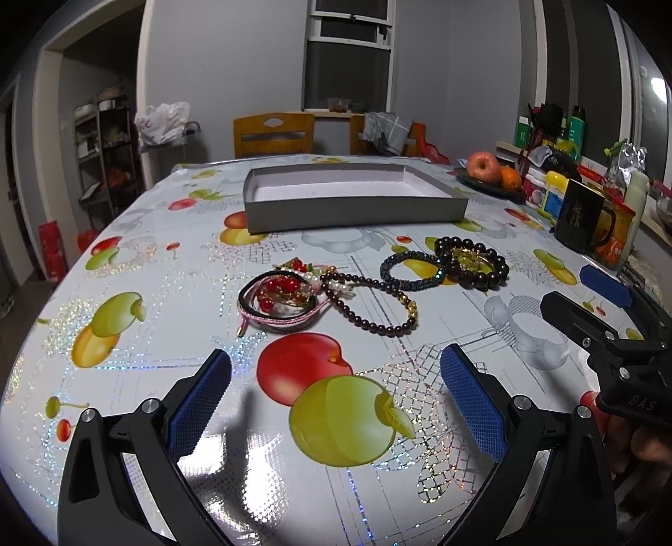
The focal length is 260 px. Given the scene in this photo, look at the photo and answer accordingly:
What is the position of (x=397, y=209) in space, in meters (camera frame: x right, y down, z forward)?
(0.071, -0.080, 0.293)

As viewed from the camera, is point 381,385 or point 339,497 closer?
point 339,497

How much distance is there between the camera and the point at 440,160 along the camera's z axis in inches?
46.97

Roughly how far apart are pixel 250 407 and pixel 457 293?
178 millimetres

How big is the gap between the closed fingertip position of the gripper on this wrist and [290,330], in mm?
44

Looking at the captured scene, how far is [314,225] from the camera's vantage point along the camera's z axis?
0.279 metres

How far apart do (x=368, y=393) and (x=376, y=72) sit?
5.576 ft

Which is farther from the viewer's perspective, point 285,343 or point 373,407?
point 285,343

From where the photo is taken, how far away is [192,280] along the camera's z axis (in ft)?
0.657

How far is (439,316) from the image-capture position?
17.9 cm

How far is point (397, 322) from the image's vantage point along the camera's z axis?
0.566ft

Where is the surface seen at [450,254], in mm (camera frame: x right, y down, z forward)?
(107, -22, 225)

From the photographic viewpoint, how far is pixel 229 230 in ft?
0.914

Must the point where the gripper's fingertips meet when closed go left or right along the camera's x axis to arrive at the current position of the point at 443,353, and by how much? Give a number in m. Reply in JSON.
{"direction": "right", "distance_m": 0.051}

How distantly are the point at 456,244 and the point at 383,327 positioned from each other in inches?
5.97

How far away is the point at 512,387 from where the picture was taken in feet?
0.407

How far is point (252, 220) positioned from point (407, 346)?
0.198 meters

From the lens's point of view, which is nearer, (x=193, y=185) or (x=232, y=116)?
(x=193, y=185)

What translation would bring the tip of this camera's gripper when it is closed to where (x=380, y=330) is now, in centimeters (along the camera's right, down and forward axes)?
(2.8, -0.1, 3.1)

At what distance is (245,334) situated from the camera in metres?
0.157

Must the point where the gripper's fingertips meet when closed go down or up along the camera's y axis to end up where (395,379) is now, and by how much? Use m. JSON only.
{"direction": "down", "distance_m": 0.022}

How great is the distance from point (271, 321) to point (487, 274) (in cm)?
19.0

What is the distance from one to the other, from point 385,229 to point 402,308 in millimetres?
136

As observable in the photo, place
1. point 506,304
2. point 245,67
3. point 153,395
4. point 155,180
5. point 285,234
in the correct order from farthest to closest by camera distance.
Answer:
point 155,180
point 245,67
point 285,234
point 506,304
point 153,395

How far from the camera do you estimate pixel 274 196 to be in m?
0.372

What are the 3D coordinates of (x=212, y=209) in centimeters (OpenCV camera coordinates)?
(-17.9, -9.8, 33.4)

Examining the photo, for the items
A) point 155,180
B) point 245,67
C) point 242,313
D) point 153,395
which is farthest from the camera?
point 155,180
